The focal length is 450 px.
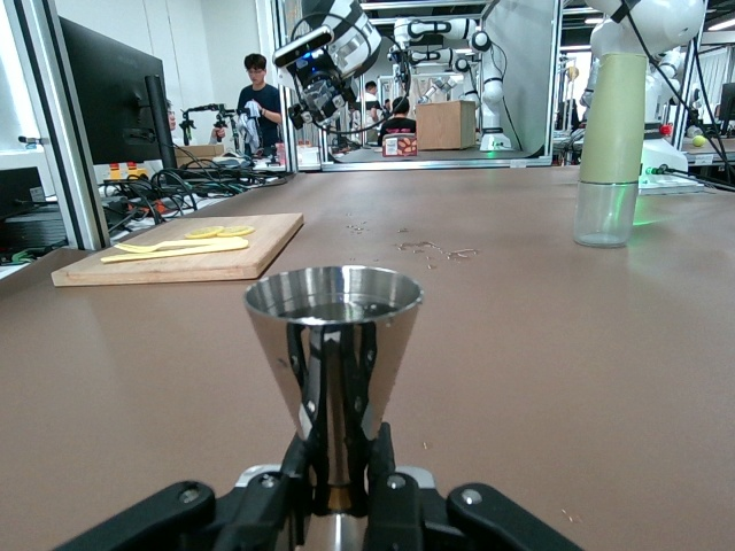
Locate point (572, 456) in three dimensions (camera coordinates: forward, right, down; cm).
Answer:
(21.9, 10.0, 8.7)

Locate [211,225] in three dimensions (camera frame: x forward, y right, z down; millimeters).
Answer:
(746, -268, -92)

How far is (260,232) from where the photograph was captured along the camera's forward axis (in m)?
0.663

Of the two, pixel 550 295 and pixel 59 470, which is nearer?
pixel 59 470

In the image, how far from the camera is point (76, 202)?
0.609 m

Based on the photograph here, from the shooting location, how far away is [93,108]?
1.065 m

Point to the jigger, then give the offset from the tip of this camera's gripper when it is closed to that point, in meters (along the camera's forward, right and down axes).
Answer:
(334, 328), offset (-0.067, 0.002, -0.052)

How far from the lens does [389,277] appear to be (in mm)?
133

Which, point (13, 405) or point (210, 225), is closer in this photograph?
point (13, 405)

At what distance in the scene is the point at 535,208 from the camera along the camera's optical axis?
880 millimetres

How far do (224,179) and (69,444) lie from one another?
1.322 m

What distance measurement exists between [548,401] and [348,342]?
20.6cm

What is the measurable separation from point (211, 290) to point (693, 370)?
0.426 m

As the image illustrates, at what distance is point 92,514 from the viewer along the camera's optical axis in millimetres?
196

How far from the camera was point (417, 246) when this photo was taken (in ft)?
2.053

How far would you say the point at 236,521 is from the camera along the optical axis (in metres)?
0.096

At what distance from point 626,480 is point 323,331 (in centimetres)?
18.4

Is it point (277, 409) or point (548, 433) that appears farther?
point (277, 409)
